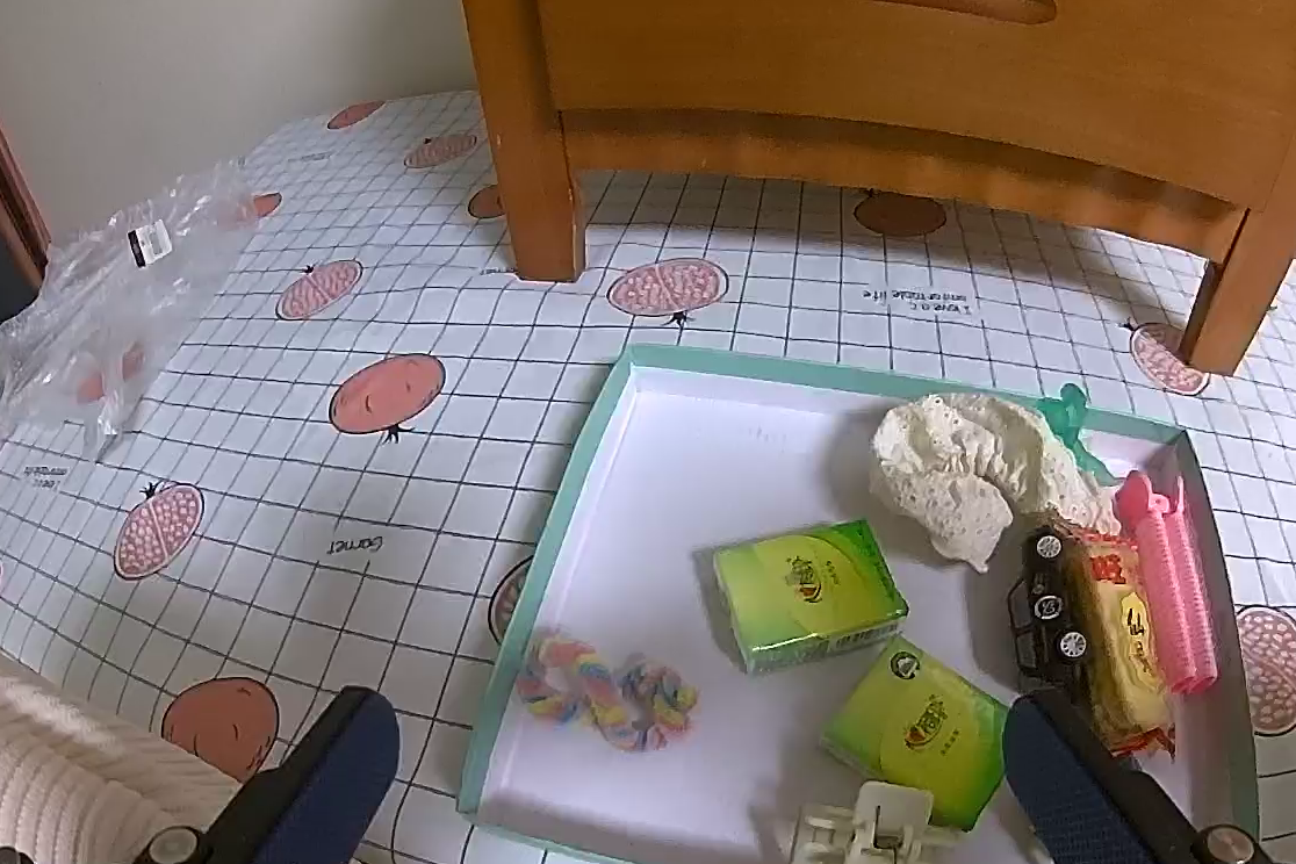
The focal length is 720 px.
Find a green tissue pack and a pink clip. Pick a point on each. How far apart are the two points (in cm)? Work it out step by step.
Green tissue pack: pixel (801, 595), depth ~ 26.6 cm
Pink clip: pixel (1156, 522), depth ~ 27.9 cm
Gap in the image plane ~ 17.3 cm
Depth gap = 27.9 - 26.6 = 1.3 cm
Total distance = sqrt(gap in the image plane**2 + depth gap**2) = sqrt(17.3**2 + 1.3**2) = 17.3 cm
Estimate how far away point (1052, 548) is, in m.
0.26
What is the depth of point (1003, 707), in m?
0.23
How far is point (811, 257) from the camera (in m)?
0.45
